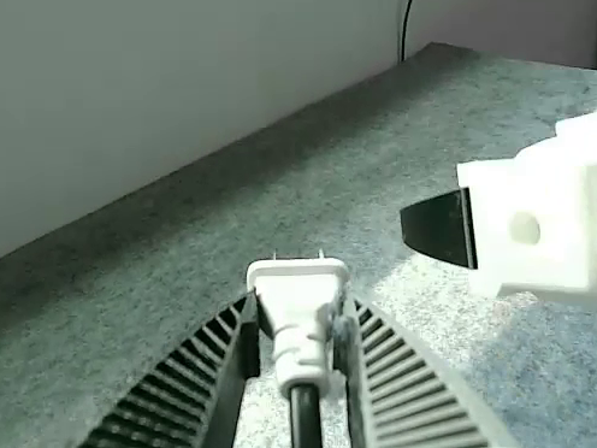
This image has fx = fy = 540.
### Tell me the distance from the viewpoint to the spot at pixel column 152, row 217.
0.478 m

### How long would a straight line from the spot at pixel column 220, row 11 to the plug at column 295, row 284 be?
0.458 m

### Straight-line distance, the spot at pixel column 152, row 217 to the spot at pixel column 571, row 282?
0.388 m

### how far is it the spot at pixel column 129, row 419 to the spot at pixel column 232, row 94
0.508 m

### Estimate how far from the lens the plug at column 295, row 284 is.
0.128 m

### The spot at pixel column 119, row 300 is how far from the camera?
0.385 m

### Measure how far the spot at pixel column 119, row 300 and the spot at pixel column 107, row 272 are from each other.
0.040 m

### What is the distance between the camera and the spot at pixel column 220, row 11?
0.523 m

